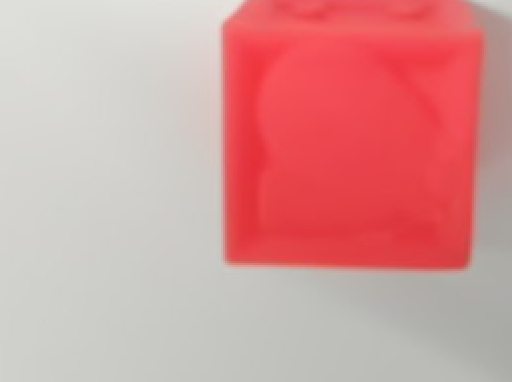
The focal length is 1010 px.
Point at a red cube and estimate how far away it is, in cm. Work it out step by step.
Location: (349, 90)
Edge pixels: (226, 126), (477, 134)
Apparent size = sqrt((477 - 226)**2 + (134 - 126)**2) = 251 px
Actual size ~ 5.2 cm
Depth = focal length * actual size / apparent size = 1010 * 5.2 / 251 = 20.9 cm
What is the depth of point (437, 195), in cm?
21.5
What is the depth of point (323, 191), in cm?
21.4
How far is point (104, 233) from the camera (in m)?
0.273
